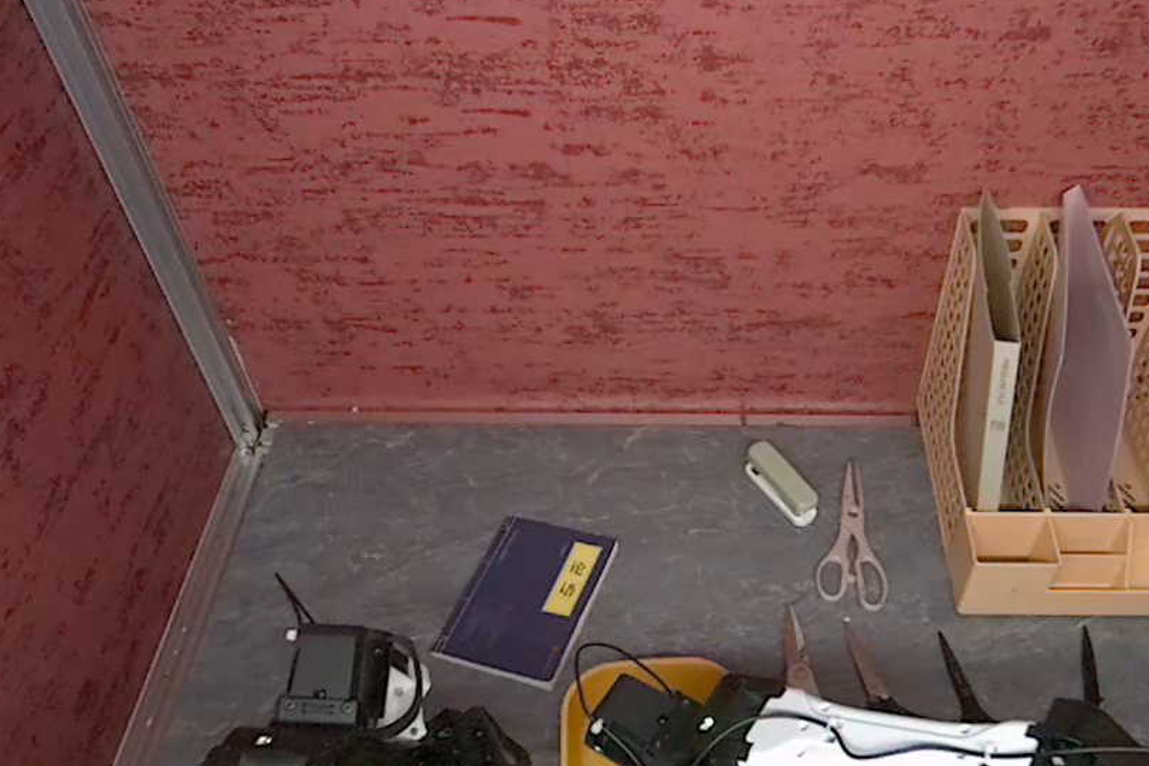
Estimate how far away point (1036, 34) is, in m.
0.907
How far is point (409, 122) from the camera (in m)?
0.976
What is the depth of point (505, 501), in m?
1.162
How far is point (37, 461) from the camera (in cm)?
87.7
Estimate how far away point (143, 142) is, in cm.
99.0
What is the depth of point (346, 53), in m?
0.921
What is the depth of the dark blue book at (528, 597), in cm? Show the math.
True size ≈ 13.2 cm
Edge pixels: (473, 573), (584, 621)
Size in pixels = sqrt((584 - 473)^2 + (621 - 573)^2) = 121 px
Focal length ≈ 1030 px
Distance from the camera = focal length * true size / size in pixels = 1030 * 13.2 / 121 = 112.4 cm
